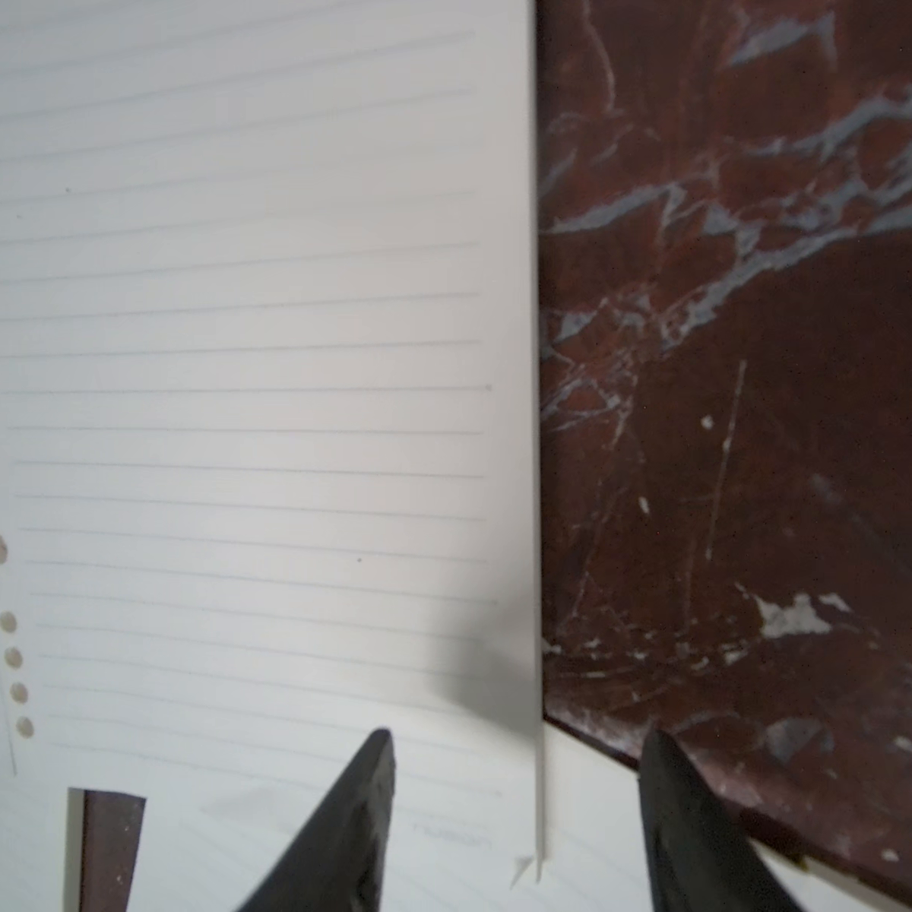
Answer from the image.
| the notebook at (169,343) horizontal side vs hand | left |
| the notebook at (169,343) approach-axis distance ahead of gripper (millimeters) | 51 |
| gripper-frame up/down to the notebook at (169,343) (millimeters; use signs: + is up) | 58 |
